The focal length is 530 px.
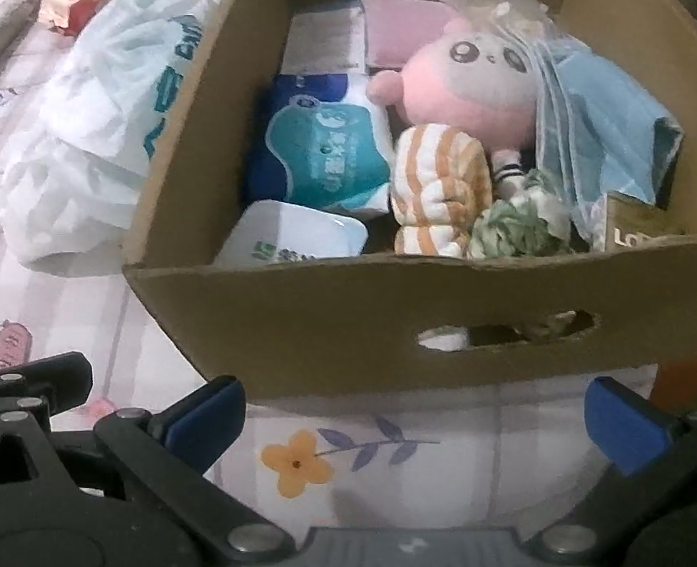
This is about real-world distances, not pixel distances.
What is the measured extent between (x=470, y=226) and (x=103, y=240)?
0.761 feet

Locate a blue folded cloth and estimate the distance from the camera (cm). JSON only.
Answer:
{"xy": [613, 122], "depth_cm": 30.7}

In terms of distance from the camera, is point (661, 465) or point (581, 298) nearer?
point (661, 465)

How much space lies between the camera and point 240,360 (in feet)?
0.756

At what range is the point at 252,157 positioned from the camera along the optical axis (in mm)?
310

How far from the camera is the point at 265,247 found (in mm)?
249

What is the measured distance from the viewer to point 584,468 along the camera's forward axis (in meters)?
0.255

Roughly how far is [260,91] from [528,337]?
0.238m

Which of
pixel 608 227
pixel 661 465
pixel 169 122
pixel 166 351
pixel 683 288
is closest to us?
pixel 661 465

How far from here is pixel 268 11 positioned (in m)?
0.373

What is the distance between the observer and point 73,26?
52.4 centimetres

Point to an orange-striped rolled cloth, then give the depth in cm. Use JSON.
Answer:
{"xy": [441, 186], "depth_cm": 25.8}

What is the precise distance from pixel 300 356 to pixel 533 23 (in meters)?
0.331

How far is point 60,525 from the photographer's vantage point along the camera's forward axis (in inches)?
2.17

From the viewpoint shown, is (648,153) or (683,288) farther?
(648,153)

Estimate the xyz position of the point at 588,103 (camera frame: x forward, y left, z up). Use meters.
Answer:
(0.332, -0.166, 0.127)

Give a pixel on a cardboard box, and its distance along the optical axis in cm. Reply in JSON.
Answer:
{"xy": [520, 315], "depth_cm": 20.0}

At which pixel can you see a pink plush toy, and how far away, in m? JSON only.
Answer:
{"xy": [470, 83], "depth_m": 0.293}

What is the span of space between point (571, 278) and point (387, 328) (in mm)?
73

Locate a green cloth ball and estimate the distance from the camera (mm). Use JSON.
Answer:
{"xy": [520, 229], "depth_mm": 233}

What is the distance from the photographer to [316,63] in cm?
40.2

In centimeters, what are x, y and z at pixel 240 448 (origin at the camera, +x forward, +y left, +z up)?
(26.5, 5.7, -8.5)
